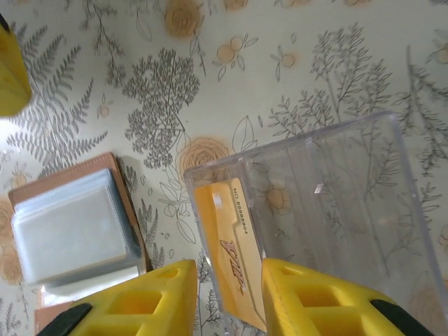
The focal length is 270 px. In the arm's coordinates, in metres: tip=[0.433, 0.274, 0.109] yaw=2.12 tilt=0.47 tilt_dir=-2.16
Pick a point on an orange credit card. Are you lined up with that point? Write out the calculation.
Orange credit card: at (227, 245)
Where the gripper would land: (247, 235)
Gap right in the picture ≈ -0.014 m
Gap up in the picture ≈ -0.010 m
Picture right, in the arm's axes = (cos(yaw), sin(yaw)) = (cos(2.12), sin(2.12)) = (-0.522, 0.853)
Picture up, in the arm's axes = (-sin(yaw), cos(yaw)) = (-0.853, -0.522)
Move = gap right * picture right + gap up * picture up = -0.014 * (-0.522, 0.853) + (-0.010) * (-0.853, -0.522) = (0.016, -0.007) m
Goal = tip + move = (0.433, 0.274) + (0.016, -0.007) = (0.449, 0.267) m
Distance to move = sqrt(0.016^2 + (-0.007)^2) = 0.017 m
Lined up (within 0.02 m)? 0.017 < 0.02, so yes
